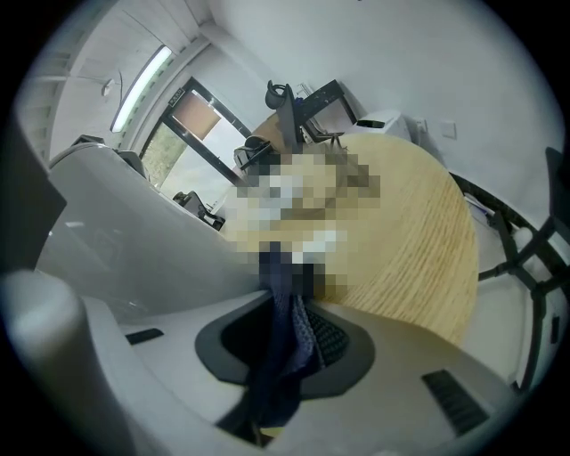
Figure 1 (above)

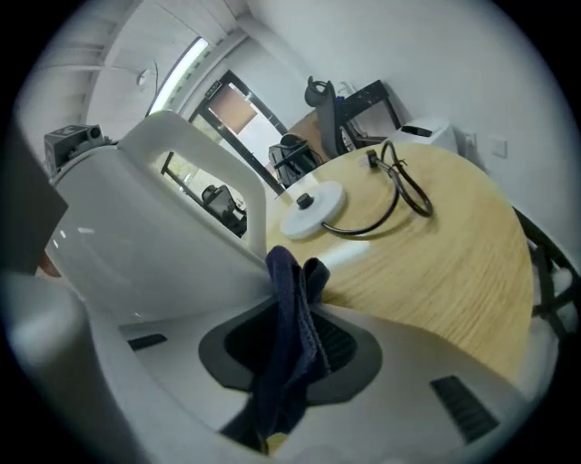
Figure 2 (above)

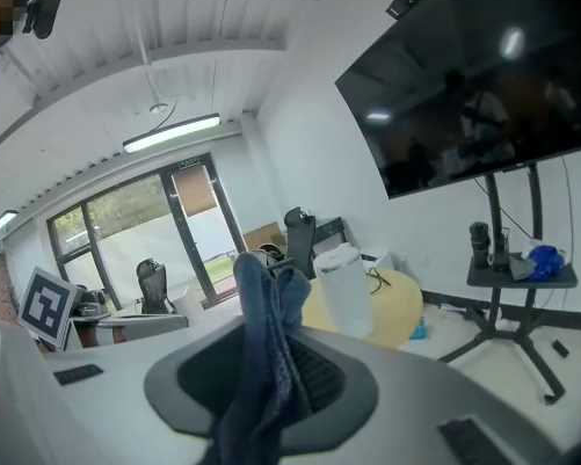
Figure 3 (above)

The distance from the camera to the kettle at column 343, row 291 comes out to 44.1 cm.
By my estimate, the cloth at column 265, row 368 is 8.2 cm from the camera.
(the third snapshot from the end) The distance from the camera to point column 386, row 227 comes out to 10.3 cm.
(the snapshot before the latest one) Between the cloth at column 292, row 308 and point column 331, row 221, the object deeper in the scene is point column 331, row 221.
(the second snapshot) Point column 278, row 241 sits 27.1 cm from the camera.
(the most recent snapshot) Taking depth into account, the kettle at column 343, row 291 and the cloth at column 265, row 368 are 39.7 cm apart.
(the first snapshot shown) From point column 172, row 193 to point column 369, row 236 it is 364.4 cm.
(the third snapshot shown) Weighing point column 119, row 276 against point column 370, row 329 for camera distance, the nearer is point column 370, row 329.
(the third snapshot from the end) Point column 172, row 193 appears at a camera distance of 245.0 cm.
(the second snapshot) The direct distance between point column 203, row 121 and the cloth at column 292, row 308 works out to 332.9 cm.
